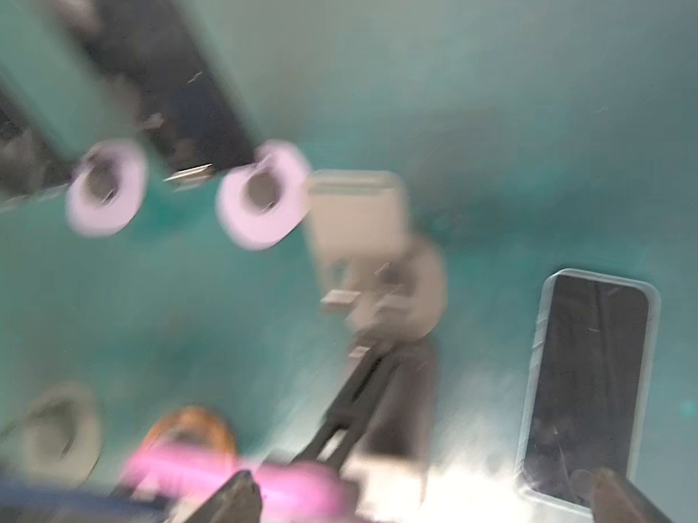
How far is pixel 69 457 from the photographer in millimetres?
376

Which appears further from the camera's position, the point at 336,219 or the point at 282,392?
the point at 282,392

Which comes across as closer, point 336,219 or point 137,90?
point 336,219

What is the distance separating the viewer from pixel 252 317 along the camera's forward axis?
34.1cm

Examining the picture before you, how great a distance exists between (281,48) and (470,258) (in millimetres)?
253

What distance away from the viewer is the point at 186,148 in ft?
0.927

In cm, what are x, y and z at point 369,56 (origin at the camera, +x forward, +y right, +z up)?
(34.7, 2.1, 16.7)

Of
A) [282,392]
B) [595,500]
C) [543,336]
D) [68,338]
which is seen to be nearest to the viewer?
[595,500]

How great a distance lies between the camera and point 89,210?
41.8cm

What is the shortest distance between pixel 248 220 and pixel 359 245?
16.1 cm

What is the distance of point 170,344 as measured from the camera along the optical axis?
14.26 inches

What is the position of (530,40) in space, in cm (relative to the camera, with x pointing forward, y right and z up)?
(30.1, 14.8, 16.7)

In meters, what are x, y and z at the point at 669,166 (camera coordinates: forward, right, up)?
(0.251, 0.234, 0.065)

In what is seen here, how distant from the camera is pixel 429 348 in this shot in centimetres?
28.6

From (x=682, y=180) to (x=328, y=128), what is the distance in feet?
0.918

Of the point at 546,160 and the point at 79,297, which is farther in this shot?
the point at 79,297

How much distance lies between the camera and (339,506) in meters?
0.116

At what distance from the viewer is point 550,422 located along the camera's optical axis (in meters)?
0.246

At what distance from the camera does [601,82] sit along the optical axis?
27.7 cm

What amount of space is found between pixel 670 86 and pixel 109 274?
0.498 metres

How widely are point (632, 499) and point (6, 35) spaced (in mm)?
666

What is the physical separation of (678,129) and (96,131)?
52.0 centimetres

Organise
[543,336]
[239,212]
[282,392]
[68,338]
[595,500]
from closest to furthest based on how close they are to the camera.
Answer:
[595,500]
[543,336]
[282,392]
[239,212]
[68,338]
